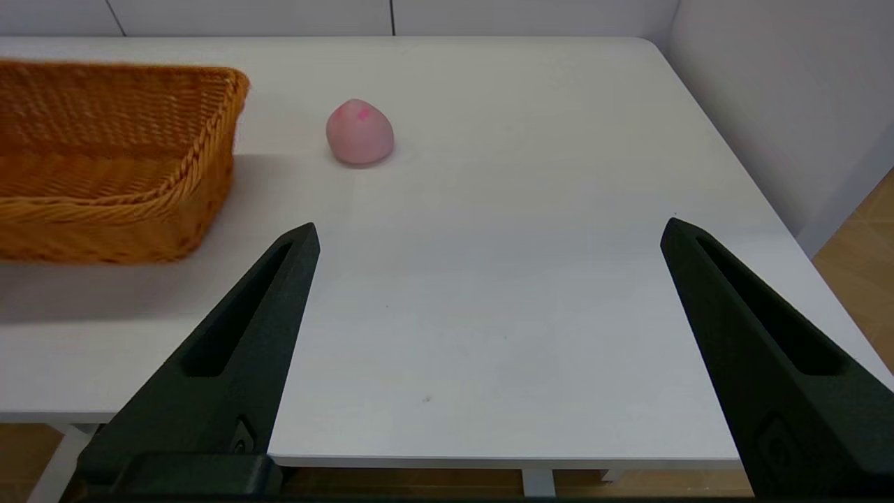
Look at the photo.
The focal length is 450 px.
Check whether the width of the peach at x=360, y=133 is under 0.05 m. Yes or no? no
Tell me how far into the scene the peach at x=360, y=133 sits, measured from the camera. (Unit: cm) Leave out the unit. 41.4
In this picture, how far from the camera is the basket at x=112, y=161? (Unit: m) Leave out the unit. 0.430
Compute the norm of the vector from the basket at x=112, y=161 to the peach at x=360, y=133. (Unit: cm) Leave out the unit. 24.3
